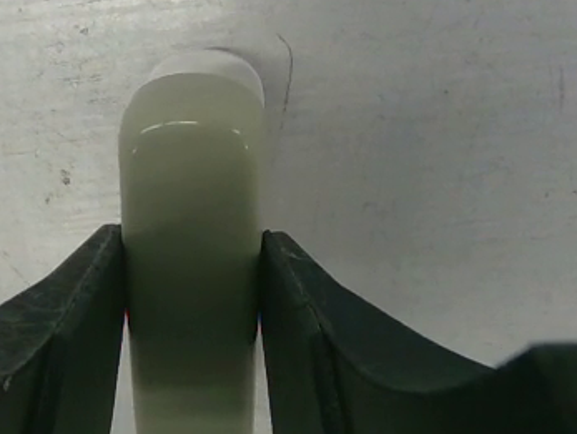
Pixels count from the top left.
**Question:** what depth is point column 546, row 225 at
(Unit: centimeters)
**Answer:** I'd estimate 18.1 cm.

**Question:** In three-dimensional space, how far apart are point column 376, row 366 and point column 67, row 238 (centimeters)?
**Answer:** It comes to 13.3 cm.

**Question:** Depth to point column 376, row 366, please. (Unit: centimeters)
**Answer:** The camera is 7.5 cm from point column 376, row 366.

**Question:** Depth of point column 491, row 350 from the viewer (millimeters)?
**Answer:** That's 193 mm.

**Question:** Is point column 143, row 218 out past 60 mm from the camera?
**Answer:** yes

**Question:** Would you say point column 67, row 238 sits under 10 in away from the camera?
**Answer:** yes

